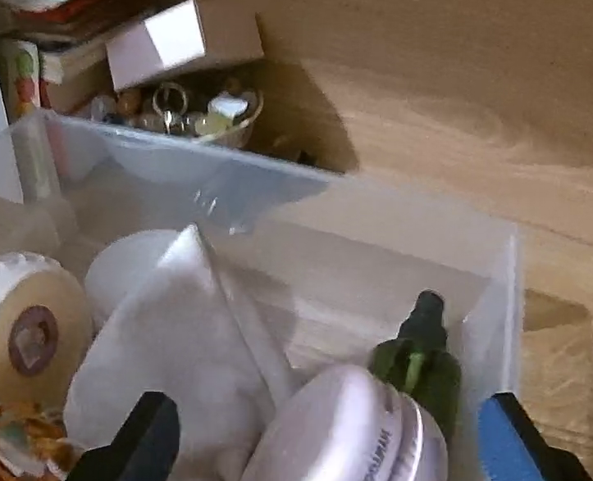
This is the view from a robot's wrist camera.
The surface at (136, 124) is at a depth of 0.281 m.
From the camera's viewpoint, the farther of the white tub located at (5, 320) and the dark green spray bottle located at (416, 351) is the dark green spray bottle.
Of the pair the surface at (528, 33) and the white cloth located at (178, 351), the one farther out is the surface at (528, 33).
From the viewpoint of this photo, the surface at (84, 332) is 0.198 m away.
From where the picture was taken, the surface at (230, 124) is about 0.283 m away.
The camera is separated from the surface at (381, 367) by 0.196 m.
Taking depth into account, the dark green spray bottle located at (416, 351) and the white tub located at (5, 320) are 0.159 m apart.
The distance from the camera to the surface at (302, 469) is 0.108 m.
